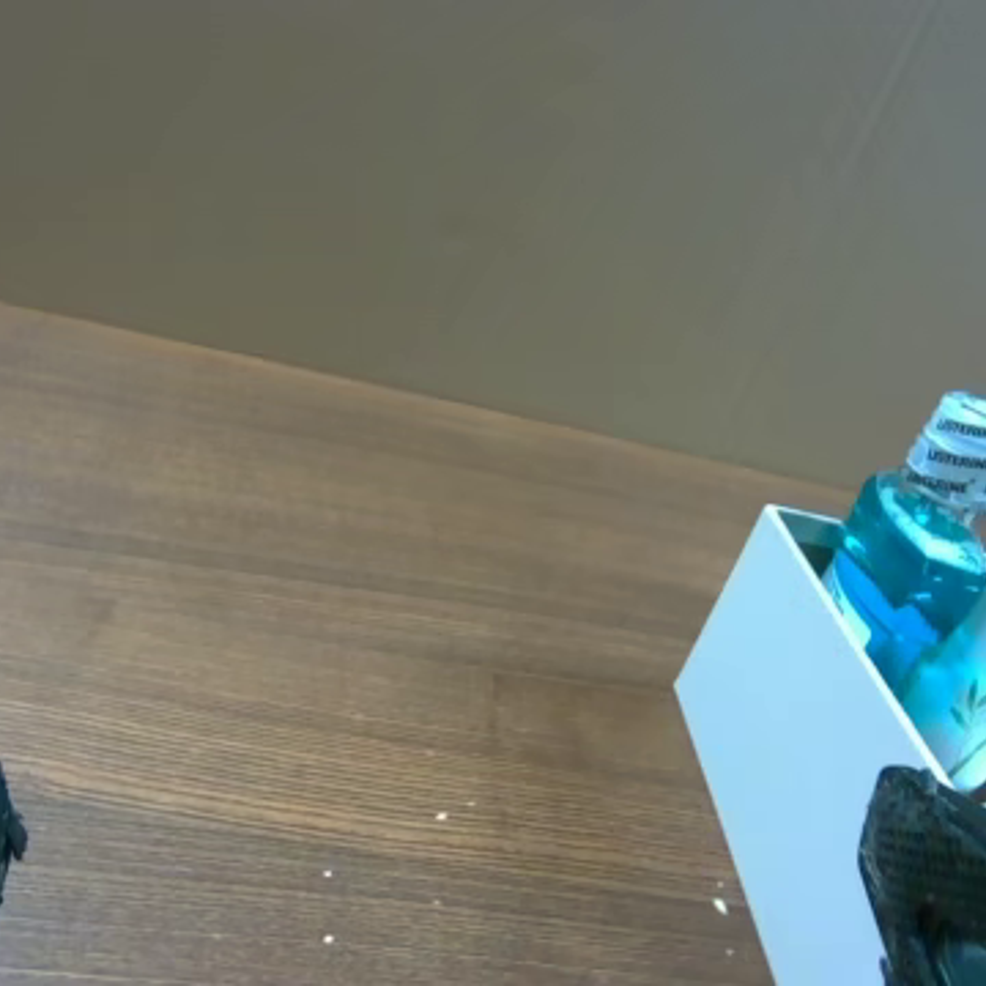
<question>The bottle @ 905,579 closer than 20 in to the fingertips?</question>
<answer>Yes</answer>
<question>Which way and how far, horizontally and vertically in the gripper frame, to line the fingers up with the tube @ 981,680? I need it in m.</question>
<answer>0.195 m right; 0.126 m down</answer>
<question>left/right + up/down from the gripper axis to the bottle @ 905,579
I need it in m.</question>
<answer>0.163 m right; 0.091 m down</answer>
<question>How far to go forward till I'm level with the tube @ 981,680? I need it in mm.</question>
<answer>184 mm</answer>
